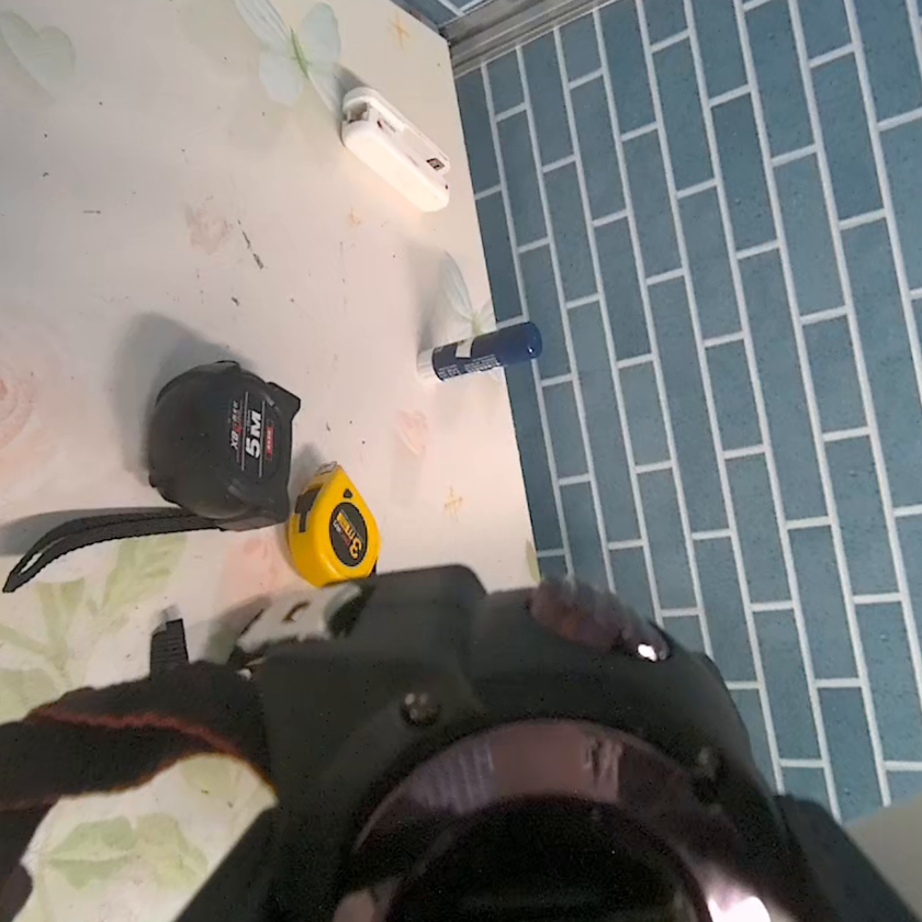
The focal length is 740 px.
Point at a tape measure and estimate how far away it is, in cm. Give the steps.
Location: (332, 529)
Opposite edges: (287, 540), (370, 512)
Size in the image = sqrt((370 - 287)^2 + (540 - 512)^2) = 88 px
True size: about 4.8 cm
Depth = focal length * true size / size in the image = 740 * 4.8 / 88 = 40.4 cm
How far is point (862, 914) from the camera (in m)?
0.07
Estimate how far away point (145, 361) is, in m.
0.36
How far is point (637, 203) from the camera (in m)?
0.65
